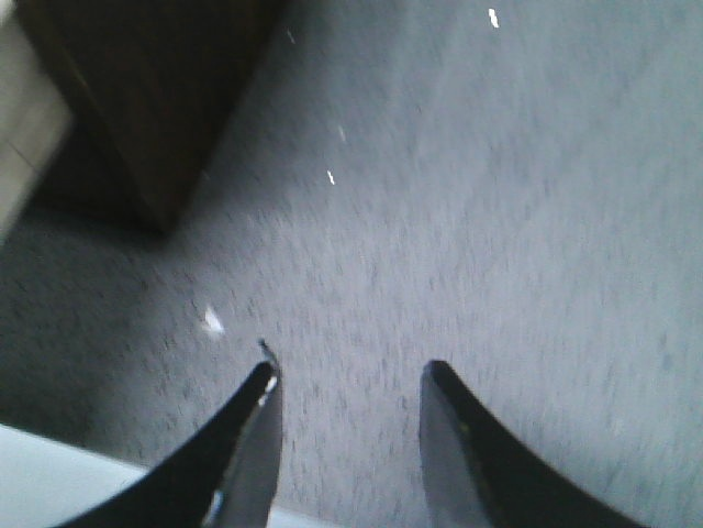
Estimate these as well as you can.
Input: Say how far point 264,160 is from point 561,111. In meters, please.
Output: Approximately 0.212 meters.
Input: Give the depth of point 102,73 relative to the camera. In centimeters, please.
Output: About 20.9 centimeters from the camera.
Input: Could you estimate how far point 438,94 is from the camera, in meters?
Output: Close to 0.385 meters.
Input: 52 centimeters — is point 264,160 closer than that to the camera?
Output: Yes
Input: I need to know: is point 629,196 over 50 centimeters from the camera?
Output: No
